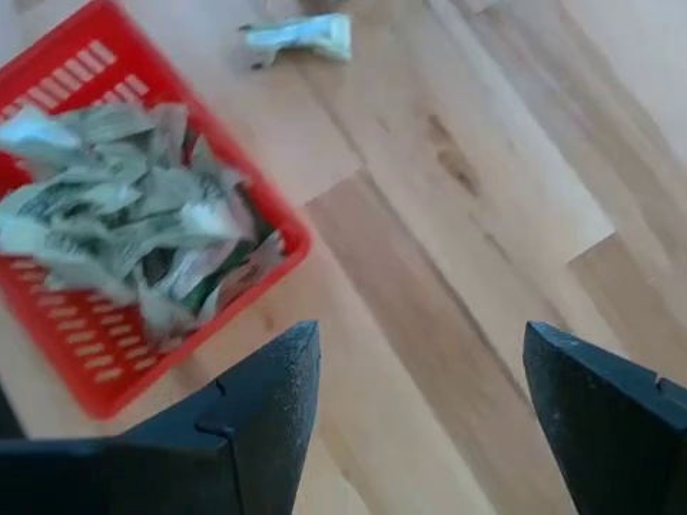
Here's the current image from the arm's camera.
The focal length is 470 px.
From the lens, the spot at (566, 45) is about 248 mm away.
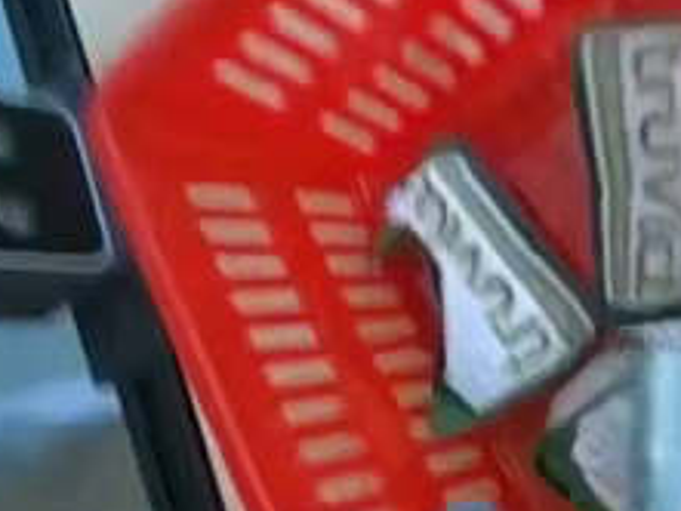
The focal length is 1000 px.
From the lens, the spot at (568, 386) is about 169 mm away.
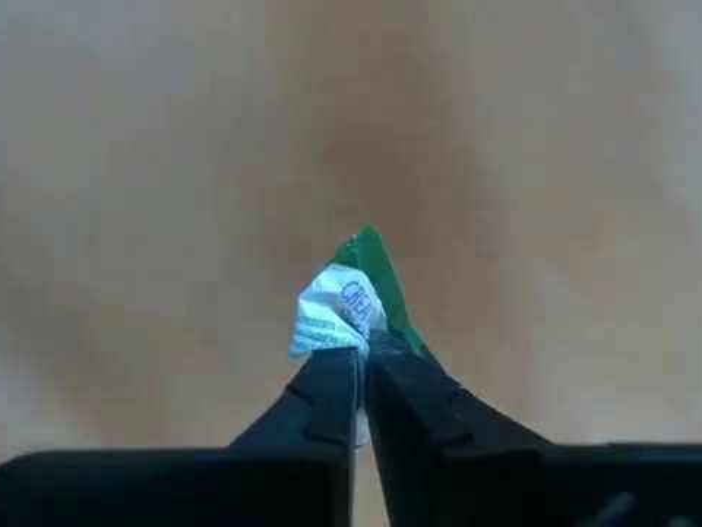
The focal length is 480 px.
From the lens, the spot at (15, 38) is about 111 mm away.
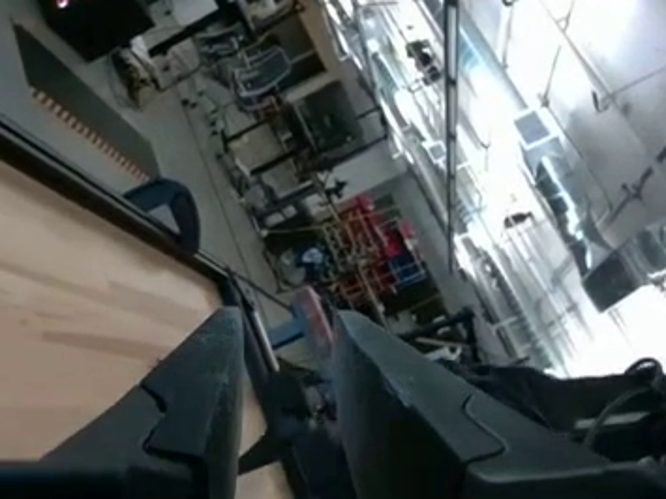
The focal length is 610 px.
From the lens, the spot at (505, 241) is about 4637 mm away.
